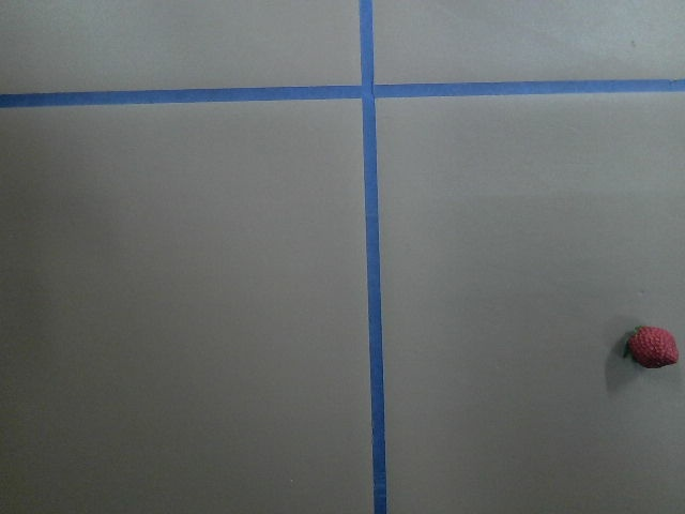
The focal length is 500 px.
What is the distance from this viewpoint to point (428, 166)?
0.374 metres

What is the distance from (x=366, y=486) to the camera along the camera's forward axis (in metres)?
0.377

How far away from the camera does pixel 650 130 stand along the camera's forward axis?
0.378 m

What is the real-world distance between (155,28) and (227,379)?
268 mm

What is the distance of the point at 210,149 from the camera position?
371 mm

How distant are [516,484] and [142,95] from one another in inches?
16.00

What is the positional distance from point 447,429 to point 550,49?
0.977 feet

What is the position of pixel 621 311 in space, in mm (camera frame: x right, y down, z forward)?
(212, 39, 379)

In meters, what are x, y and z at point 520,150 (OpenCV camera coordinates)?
(0.134, -0.083, 0.376)

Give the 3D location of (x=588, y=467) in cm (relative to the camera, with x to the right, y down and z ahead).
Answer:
(18.8, 15.9, 38.0)

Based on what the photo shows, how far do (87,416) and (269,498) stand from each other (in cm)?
15.0

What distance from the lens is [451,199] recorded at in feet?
1.230

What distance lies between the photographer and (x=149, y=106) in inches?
14.57

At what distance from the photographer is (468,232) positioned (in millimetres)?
376

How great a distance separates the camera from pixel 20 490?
37.2 centimetres

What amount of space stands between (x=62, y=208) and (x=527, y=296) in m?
0.354

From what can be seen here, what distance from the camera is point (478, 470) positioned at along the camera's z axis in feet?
1.242

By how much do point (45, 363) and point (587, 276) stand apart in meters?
0.413
